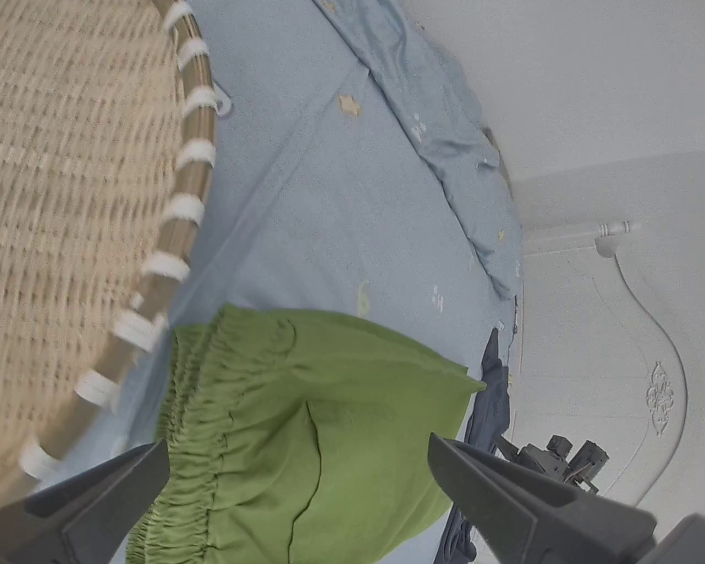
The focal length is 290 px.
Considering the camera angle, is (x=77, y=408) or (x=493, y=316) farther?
(x=493, y=316)

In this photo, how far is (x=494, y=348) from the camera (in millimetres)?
736

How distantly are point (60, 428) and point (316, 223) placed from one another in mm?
225

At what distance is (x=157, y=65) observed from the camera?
96mm

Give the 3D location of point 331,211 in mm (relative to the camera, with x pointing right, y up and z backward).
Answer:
(-19, 66, -265)

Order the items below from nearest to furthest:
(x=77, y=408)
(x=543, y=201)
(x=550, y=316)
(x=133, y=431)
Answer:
(x=77, y=408) < (x=133, y=431) < (x=550, y=316) < (x=543, y=201)

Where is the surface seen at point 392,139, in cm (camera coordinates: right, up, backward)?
(6.3, 20.7, -39.9)

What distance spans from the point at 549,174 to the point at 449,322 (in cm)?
158.4

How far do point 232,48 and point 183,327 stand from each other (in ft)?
0.770

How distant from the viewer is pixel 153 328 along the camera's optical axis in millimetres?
72

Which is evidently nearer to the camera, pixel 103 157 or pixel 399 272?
pixel 103 157

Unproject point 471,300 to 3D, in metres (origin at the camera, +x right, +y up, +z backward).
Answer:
(0.260, -0.037, -0.612)

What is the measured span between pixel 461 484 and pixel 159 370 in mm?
150

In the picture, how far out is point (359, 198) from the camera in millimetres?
305

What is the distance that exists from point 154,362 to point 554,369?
1.181m

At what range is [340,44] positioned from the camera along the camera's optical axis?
0.331 meters

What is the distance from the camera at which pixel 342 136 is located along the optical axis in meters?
0.296

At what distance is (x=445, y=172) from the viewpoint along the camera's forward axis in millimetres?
509

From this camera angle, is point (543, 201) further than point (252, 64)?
Yes

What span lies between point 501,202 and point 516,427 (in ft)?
2.436

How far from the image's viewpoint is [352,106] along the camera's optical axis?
1.066 feet

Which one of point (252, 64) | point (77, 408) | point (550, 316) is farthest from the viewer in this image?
point (550, 316)

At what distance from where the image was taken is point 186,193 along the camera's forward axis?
0.286 ft
